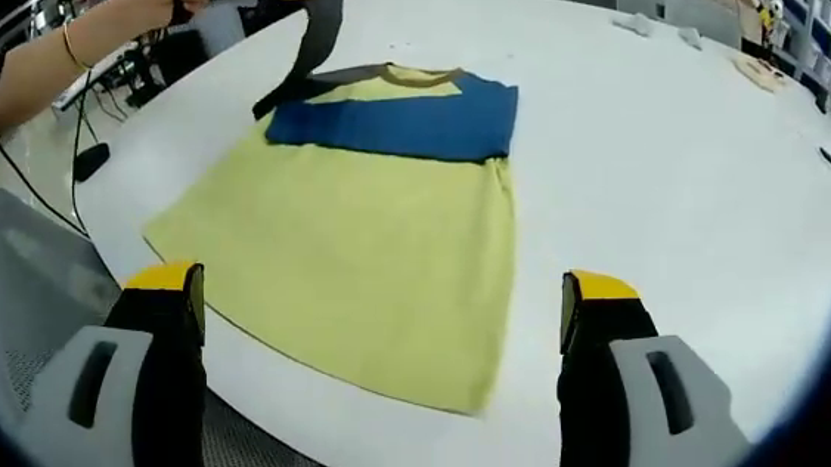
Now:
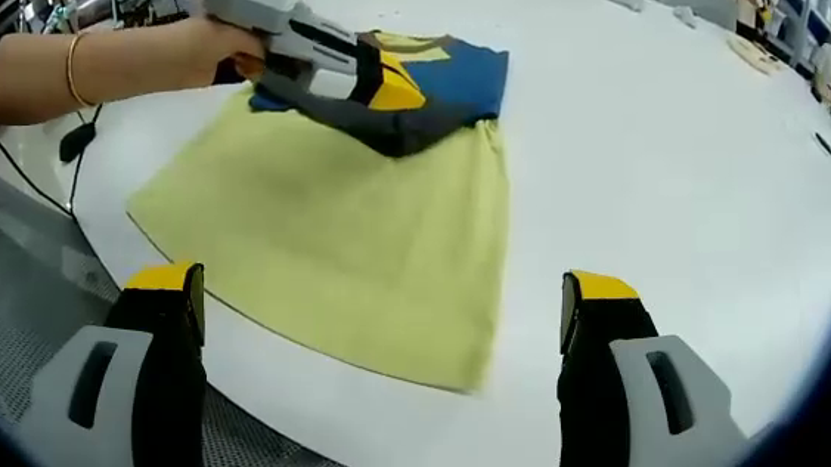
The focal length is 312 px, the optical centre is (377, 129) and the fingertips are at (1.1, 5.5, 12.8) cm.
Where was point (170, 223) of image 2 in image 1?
[184, 247]
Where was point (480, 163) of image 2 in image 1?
[490, 201]
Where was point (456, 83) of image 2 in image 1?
[467, 119]
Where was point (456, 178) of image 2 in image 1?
[466, 214]
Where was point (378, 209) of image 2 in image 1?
[389, 240]
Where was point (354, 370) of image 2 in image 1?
[365, 393]
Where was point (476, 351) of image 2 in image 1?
[482, 377]
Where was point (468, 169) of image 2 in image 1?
[478, 206]
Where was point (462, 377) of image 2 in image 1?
[469, 401]
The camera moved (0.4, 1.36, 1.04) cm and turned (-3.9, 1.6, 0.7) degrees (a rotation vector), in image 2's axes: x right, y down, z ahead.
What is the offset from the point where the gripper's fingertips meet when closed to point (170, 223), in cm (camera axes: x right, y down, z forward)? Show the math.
In image 1: (184, 247)
Lens distortion: too large to triangulate
Depth by eye ≈ 24.3 cm
Right of the camera ≈ -19.9 cm
Down from the camera ≈ 9.1 cm
From the fingertips = (right, down, depth) - fingertips = (-19.9, 9.1, 24.3) - (1.1, 5.5, 12.8) = (-21.0, 3.6, 11.5) cm
Would the fingertips close on that exact spot? no
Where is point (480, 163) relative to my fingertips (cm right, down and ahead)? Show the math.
In image 1: (490, 201)
Lens distortion: too large to triangulate
Depth by eye ≈ 25.8 cm
Right of the camera ≈ 8.9 cm
Down from the camera ≈ 2.9 cm
From the fingertips = (right, down, depth) - fingertips = (8.9, 2.9, 25.8) - (1.1, 5.5, 12.8) = (7.8, -2.6, 13.0) cm
Would the fingertips close on that exact spot? no
